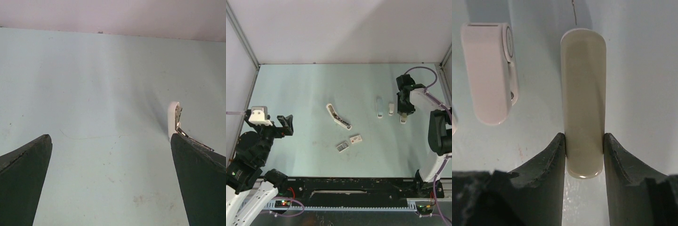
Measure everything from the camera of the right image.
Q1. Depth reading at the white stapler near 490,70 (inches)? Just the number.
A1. 5.0

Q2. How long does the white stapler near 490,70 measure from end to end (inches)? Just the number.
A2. 2.6

